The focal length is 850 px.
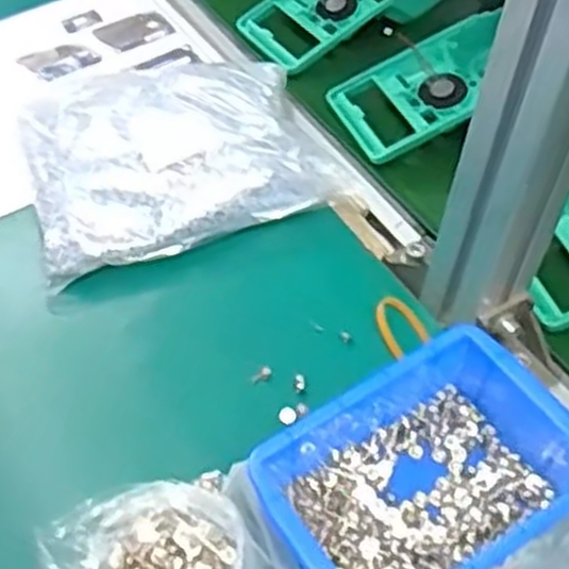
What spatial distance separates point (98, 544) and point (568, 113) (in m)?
0.301

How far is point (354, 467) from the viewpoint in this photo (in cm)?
46.9

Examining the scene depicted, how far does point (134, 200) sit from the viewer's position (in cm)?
54.1

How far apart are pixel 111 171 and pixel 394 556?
28.2cm

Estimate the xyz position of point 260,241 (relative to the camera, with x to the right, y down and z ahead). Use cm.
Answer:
(-1.7, -2.9, 56.1)

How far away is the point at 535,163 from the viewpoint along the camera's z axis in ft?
1.316

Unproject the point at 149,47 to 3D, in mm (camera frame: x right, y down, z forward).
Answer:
(-113, -200, 690)

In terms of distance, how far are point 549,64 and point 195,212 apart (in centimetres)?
25.0

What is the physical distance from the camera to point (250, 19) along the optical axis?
27.86 inches

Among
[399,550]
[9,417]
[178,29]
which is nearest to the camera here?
[399,550]

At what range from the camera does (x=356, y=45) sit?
0.701m

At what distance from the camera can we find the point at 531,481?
0.469 meters

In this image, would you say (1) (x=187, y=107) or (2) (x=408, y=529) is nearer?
(2) (x=408, y=529)

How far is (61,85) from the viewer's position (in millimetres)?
663

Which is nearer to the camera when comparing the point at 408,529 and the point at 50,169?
the point at 408,529

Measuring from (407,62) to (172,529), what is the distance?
15.65 inches

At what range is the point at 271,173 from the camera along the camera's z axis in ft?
1.833

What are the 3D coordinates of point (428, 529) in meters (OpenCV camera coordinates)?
(0.068, 0.118, 0.454)

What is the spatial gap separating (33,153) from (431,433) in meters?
0.318

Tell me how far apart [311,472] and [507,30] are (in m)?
0.240

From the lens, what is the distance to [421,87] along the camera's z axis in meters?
0.654

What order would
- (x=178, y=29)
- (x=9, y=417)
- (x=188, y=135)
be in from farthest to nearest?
(x=178, y=29), (x=188, y=135), (x=9, y=417)
